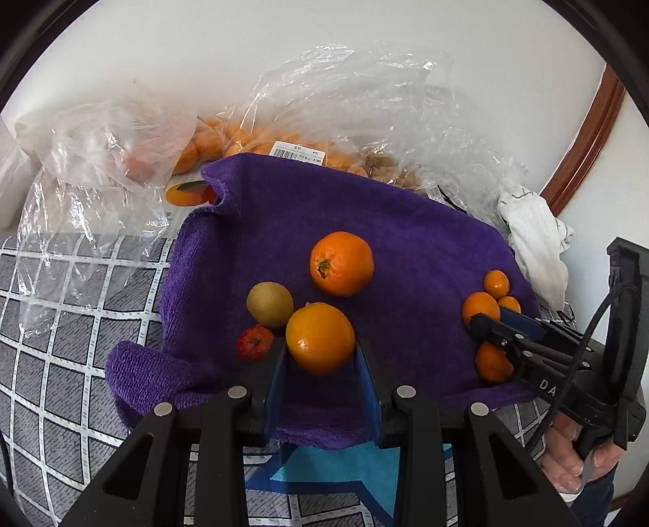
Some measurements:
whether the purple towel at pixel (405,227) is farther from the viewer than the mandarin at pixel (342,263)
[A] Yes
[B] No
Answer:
A
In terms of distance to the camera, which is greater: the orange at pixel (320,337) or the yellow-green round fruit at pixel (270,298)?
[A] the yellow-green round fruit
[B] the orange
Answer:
A
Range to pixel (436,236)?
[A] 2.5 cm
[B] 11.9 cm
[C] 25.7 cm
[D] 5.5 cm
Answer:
C
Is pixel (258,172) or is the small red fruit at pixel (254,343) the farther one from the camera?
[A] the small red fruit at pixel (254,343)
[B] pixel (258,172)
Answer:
B
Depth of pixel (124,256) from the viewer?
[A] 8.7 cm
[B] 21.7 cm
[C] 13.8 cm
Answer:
C
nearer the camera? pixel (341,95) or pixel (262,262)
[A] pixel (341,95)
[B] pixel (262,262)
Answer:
B
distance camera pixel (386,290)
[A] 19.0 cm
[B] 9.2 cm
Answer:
A
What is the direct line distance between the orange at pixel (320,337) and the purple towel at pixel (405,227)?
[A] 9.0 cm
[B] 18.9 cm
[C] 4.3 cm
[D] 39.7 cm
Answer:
B
